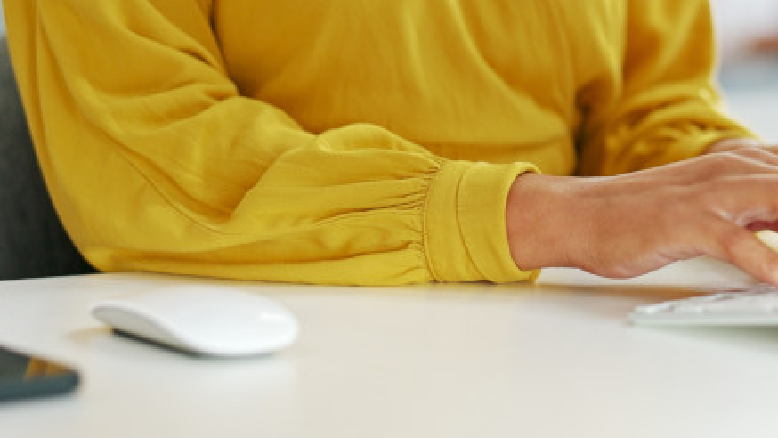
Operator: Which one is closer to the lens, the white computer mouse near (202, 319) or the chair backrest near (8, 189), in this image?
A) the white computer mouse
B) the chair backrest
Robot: A
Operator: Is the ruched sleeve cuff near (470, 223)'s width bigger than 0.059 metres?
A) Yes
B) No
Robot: B
